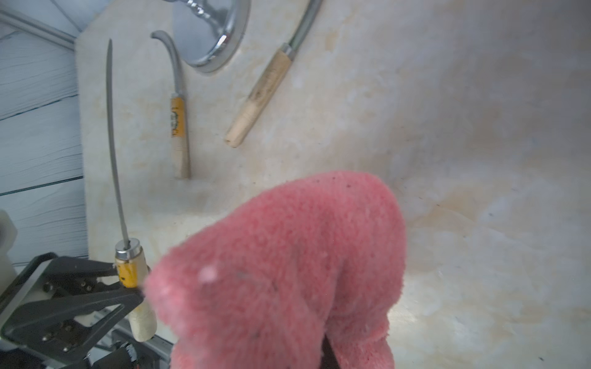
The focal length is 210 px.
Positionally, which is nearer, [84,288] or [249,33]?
[84,288]

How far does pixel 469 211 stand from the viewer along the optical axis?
17.5 cm

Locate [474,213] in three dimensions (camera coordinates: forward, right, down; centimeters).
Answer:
(17.4, 15.3, 1.3)

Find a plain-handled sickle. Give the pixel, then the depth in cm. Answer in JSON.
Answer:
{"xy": [255, 96], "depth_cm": 25.4}

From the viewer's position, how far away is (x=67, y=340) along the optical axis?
0.173 meters

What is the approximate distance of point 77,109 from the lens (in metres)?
0.601

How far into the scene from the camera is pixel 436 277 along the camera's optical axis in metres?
0.190

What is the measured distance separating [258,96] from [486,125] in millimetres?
225

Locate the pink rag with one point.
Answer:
(287, 271)

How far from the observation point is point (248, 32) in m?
0.279

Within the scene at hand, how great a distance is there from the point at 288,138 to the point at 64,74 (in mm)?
753

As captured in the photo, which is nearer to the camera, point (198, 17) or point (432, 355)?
point (432, 355)

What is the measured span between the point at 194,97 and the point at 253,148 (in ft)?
0.490

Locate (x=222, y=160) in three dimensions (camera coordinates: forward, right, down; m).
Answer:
(0.316, -0.106, -0.050)

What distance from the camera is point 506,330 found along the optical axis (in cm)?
16.8

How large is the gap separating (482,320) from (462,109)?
0.167 metres

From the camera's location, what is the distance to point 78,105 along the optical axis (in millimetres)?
603

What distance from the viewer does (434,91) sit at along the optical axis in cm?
18.3

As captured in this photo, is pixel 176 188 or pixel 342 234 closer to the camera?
pixel 342 234
